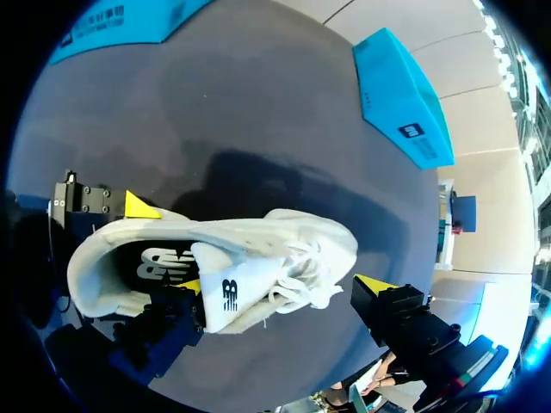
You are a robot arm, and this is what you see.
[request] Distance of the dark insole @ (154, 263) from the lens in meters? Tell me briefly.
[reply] The distance between the lens and the dark insole @ (154, 263) is 0.121 m.
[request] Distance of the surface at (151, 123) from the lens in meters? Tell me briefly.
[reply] The distance between the lens and the surface at (151, 123) is 0.146 m.
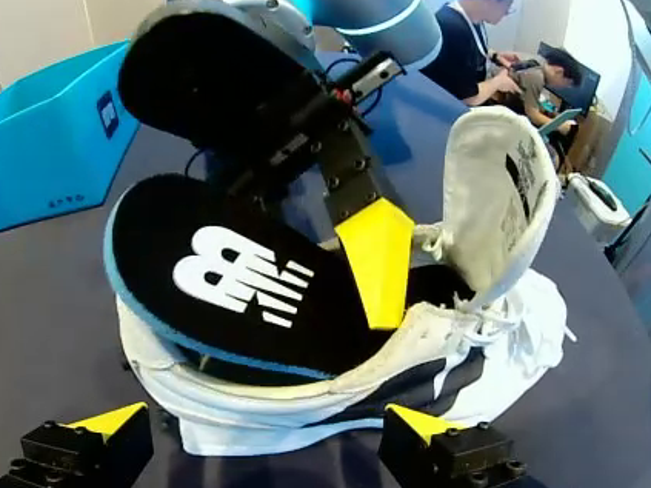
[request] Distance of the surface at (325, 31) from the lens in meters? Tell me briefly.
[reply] The distance between the lens and the surface at (325, 31) is 1.763 m.
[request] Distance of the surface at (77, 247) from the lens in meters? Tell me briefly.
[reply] The distance between the lens and the surface at (77, 247) is 0.254 m.
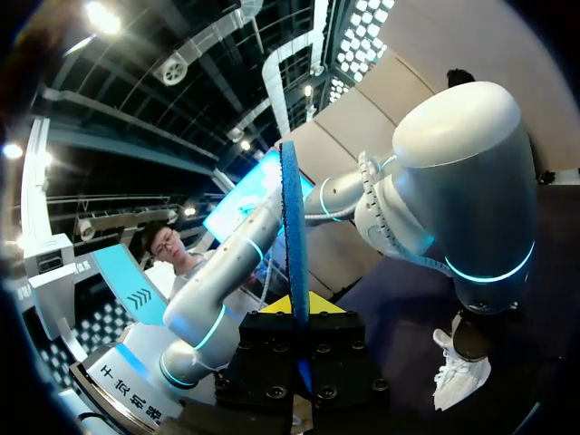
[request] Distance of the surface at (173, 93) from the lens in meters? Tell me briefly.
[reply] The distance between the lens and the surface at (173, 93) is 2.868 m.
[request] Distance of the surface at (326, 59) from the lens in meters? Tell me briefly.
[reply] The distance between the lens and the surface at (326, 59) is 4.552 m.
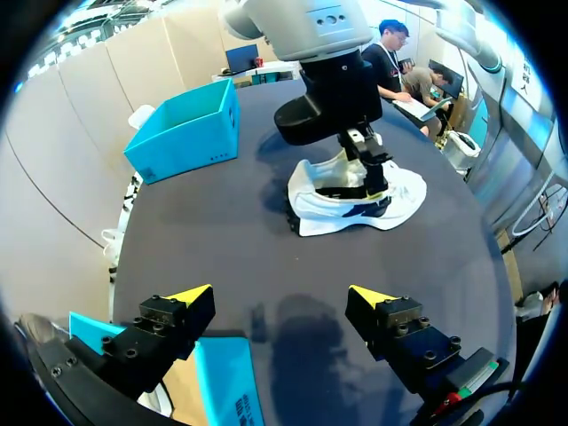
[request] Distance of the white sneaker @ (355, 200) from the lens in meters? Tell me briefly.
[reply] The distance between the lens and the white sneaker @ (355, 200) is 0.264 m.
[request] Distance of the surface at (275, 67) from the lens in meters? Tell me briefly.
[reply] The distance between the lens and the surface at (275, 67) is 1.329 m.
